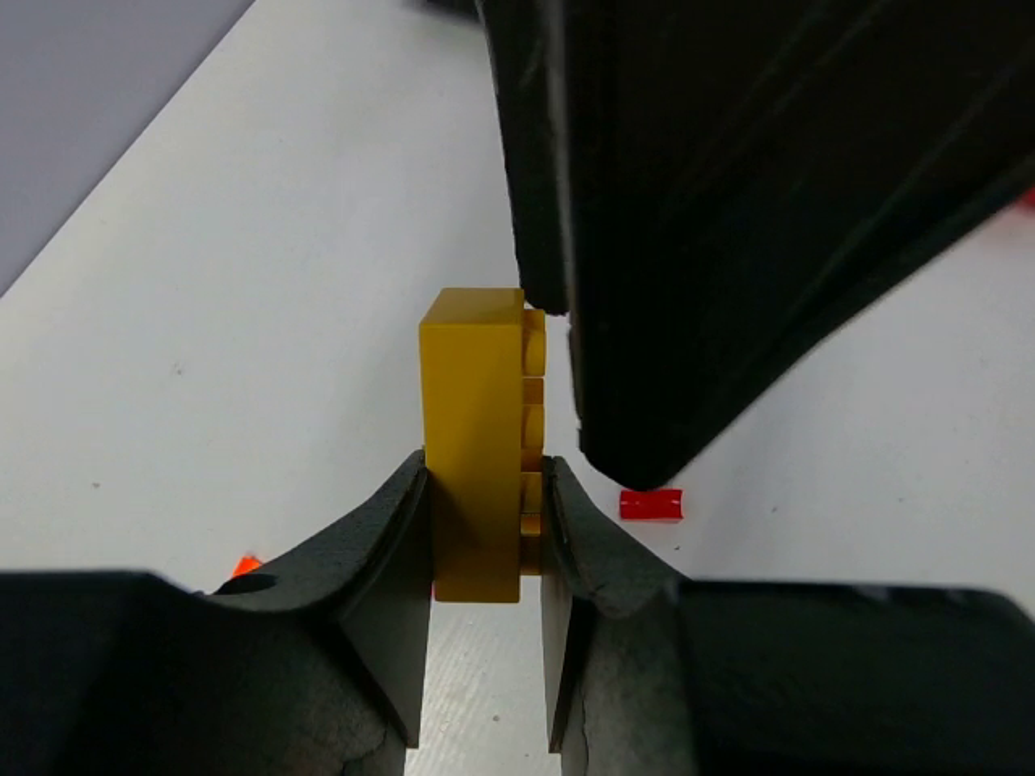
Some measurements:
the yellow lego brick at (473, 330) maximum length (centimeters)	7
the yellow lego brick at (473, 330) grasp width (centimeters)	2
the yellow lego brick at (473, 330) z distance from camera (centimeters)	12
